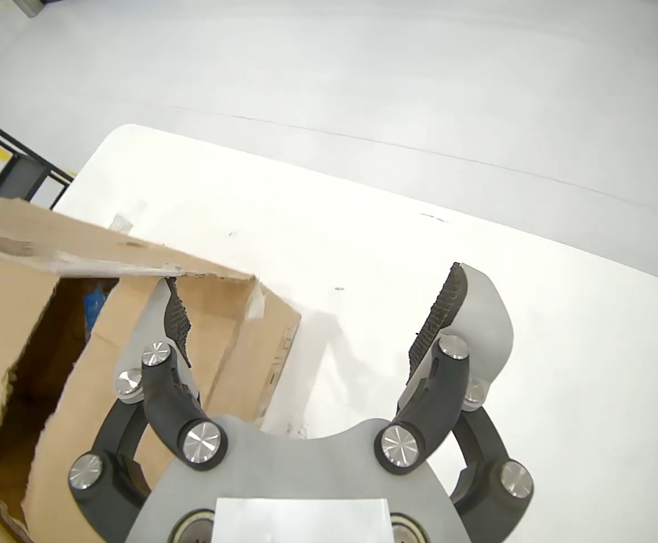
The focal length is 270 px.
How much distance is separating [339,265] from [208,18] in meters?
2.389

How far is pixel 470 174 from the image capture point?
3.453 feet

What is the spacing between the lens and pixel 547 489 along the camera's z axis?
244 mm

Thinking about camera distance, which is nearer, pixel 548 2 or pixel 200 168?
pixel 200 168

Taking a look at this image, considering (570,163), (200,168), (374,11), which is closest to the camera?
(200,168)

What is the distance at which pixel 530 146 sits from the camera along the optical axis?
1050mm

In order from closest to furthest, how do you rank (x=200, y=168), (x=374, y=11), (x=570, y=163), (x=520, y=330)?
(x=520, y=330) → (x=200, y=168) → (x=570, y=163) → (x=374, y=11)

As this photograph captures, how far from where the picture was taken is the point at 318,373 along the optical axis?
1.013 ft

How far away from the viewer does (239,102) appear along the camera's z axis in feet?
4.493

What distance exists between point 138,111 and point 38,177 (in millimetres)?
781

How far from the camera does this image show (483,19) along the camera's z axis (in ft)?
4.271

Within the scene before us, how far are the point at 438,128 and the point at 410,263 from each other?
3.525ft

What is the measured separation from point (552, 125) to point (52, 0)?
5.124 meters

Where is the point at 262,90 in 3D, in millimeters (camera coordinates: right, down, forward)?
(-365, -966, 1372)

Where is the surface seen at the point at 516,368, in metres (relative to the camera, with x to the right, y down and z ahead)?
(0.189, 0.099, 0.279)

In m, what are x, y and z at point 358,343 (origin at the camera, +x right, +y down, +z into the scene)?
(0.029, 0.083, 0.311)

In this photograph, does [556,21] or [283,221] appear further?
[556,21]

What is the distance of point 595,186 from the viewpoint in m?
0.966

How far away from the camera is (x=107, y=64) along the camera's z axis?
5.679 ft

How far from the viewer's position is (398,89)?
4.046ft

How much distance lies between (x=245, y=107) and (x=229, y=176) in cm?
121.1

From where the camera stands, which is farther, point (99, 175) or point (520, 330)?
point (99, 175)

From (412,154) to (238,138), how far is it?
0.842 meters
